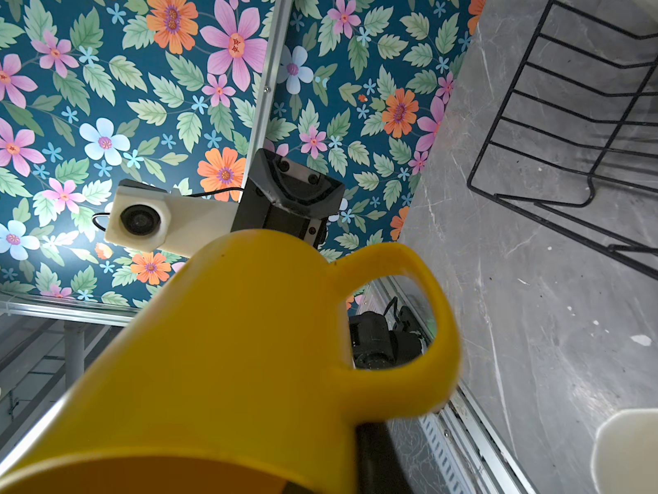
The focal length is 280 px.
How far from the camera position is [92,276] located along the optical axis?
72.3 cm

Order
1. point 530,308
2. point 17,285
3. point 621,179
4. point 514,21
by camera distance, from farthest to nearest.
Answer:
1. point 17,285
2. point 514,21
3. point 530,308
4. point 621,179

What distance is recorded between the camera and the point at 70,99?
0.581 meters

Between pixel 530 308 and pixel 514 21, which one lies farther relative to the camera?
pixel 514 21

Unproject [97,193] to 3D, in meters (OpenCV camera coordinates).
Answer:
(-0.520, -0.115, 0.652)

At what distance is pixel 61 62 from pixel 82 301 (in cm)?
51.0

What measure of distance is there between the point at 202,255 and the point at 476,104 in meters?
0.578

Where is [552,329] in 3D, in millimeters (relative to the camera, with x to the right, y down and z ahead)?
(261, 90, 310)

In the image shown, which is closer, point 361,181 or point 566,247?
point 566,247

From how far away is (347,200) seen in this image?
2.420 feet

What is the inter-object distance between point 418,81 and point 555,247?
501mm

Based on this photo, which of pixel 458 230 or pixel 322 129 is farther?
pixel 322 129

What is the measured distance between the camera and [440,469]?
1.406 feet

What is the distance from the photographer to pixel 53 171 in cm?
62.6

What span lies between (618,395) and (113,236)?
1.406 ft

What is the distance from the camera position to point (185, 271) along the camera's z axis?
9.3 cm

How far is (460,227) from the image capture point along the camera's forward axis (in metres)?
0.489

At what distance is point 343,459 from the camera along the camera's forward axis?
0.204ft

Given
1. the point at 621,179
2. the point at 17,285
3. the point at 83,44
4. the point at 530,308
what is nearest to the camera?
the point at 621,179

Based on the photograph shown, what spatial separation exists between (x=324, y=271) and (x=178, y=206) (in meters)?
0.139

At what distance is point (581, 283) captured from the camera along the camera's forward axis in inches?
11.34

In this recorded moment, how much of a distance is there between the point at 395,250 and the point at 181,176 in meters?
0.685

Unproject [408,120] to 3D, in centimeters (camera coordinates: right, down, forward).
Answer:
(20.3, -29.9, 67.7)
